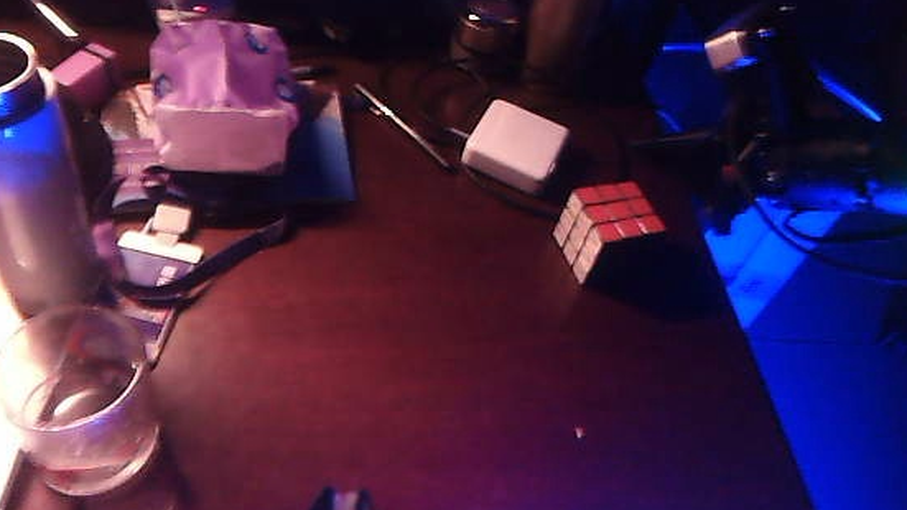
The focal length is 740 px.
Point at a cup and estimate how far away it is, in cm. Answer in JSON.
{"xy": [69, 374], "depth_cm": 47.4}
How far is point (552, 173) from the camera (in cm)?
66.6
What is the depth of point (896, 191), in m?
0.435
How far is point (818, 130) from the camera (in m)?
0.471
